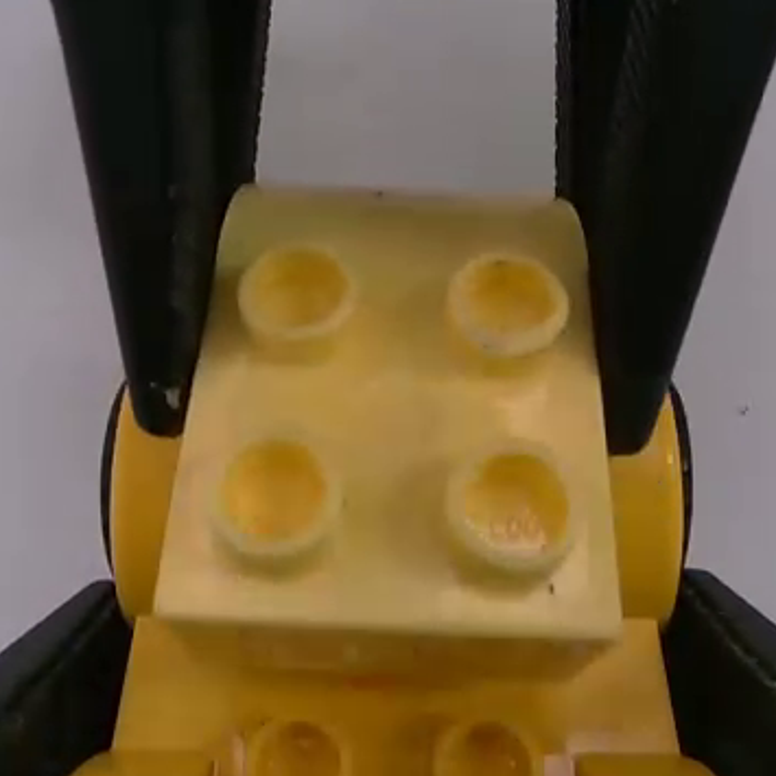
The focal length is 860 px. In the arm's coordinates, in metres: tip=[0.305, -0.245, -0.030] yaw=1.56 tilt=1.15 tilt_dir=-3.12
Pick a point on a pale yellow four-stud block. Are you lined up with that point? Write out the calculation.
Pale yellow four-stud block: pixel (392, 416)
Spot straight below the gripper: (401, 624)
Offset right in the picture ≈ 0.002 m
Offset up in the picture ≈ 0.005 m
Picture right, in the arm's axes = (cos(yaw), sin(yaw)) = (cos(1.56), sin(1.56)) = (0.011, 1.000)
Picture up, in the arm's axes = (-sin(yaw), cos(yaw)) = (-1.000, 0.011)
Move = offset right × picture right + offset up × picture up = 0.002 × (0.011, 1.000) + 0.005 × (-1.000, 0.011) = (-0.005, 0.002) m
Target = tip + move = (0.305, -0.245) + (-0.005, 0.002) = (0.300, -0.243) m
Length of the move = √((-0.005)² + 0.002²) = 0.005 m
Lined up (within 0.02 m)? 0.005 < 0.02, so yes
